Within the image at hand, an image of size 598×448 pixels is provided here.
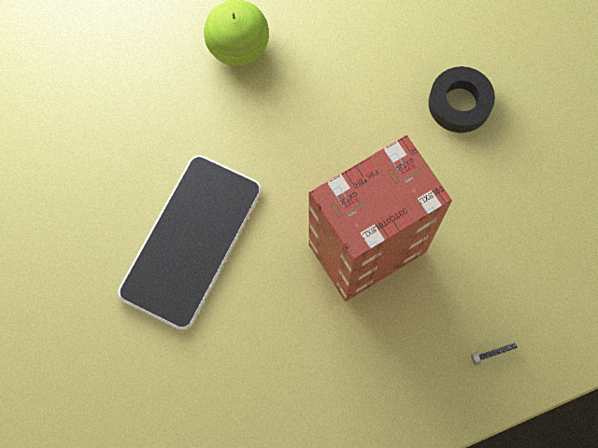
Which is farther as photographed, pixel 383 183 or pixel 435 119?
pixel 435 119

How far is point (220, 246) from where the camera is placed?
33.90 inches

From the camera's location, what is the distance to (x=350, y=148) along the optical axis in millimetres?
895

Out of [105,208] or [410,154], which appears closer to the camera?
[410,154]

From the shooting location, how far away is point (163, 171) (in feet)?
2.923

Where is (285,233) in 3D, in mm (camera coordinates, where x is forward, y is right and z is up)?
(872, -13, -9)

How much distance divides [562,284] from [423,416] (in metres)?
0.179

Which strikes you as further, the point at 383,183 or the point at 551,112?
the point at 551,112

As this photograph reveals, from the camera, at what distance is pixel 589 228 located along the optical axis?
871mm

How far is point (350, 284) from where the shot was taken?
0.784 m

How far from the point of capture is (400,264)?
0.842 m

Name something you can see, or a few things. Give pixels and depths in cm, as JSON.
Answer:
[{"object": "bolt", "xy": [490, 354], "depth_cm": 83.1}, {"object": "phone", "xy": [190, 243], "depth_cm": 86.2}]

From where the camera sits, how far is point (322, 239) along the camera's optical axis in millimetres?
775

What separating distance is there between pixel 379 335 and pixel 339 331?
0.121 feet

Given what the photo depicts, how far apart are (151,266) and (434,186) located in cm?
29.0

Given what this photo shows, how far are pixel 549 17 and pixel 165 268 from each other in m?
0.459

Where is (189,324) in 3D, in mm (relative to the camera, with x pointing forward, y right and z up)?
(841, -100, -92)

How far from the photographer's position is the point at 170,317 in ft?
2.766
